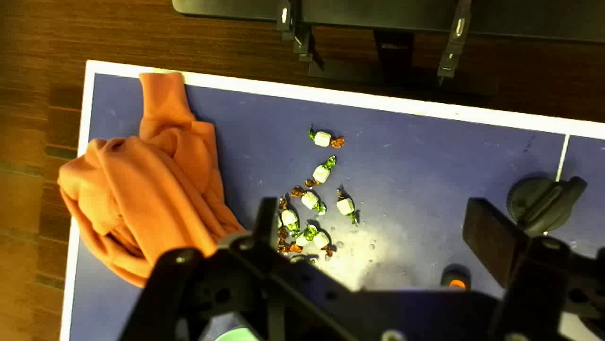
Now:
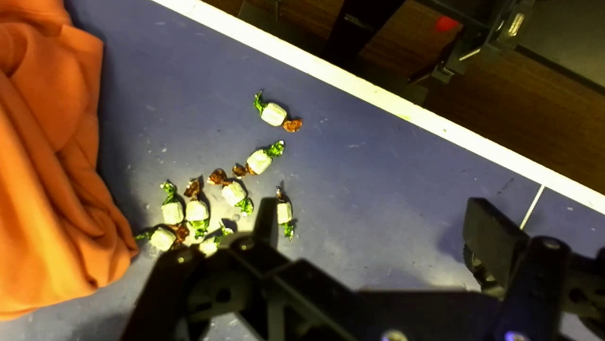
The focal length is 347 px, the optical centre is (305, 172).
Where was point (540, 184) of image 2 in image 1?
[565, 134]
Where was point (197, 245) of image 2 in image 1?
[294, 241]
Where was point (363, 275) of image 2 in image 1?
[423, 243]
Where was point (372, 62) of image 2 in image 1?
[433, 68]
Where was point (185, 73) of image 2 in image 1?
[262, 129]
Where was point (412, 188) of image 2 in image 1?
[443, 166]
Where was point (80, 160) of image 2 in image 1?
[214, 198]
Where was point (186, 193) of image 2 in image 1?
[279, 206]
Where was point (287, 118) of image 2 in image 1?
[332, 139]
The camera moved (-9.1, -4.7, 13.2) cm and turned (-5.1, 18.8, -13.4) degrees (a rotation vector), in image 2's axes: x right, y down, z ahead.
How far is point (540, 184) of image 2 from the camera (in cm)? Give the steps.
Match in image 1: (565, 134)
Lens distortion: small
Without the rotation = (565, 134) rotated by (5.1, -18.8, 13.4) degrees = (424, 151)
Parallax in x = 424 - 540 = -116 px
Pixels from centre = 424 - 305 = 119 px
Depth = (focal length × move right - pixels from centre × move ahead) / parallax = (347 × (-9.1) - 119 × 13.2) / (-116) = (-3157.7 - 1570.8) / (-116) = -4728.5 / (-116) = 40.8 cm
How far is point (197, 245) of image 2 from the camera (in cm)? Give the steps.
Match in image 1: (294, 241)
Lens distortion: small
Without the rotation = (294, 241) rotated by (5.1, -18.8, 13.4) degrees = (163, 195)
Parallax in y = 195 - 245 = -50 px
Pixels from centre = 195 - 172 = 23 px
Depth = (focal length × move down - pixels from centre × move ahead) / parallax = (347 × (-4.7) - 23 × 13.2) / (-50) = (-1630.9 - 303.6) / (-50) = -1934.5 / (-50) = 38.7 cm
